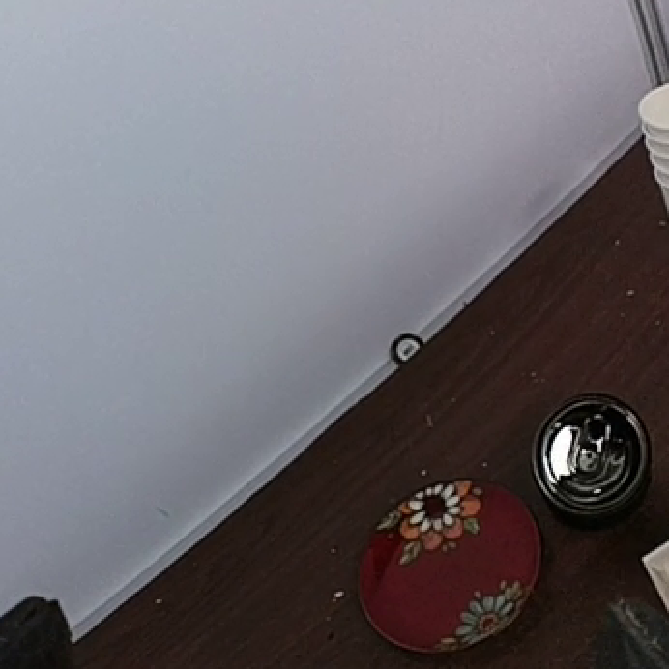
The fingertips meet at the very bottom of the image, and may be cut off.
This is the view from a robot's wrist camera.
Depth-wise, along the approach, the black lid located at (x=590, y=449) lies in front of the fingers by 30.4cm.
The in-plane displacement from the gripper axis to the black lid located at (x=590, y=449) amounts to 19.1cm right and 19.2cm down.
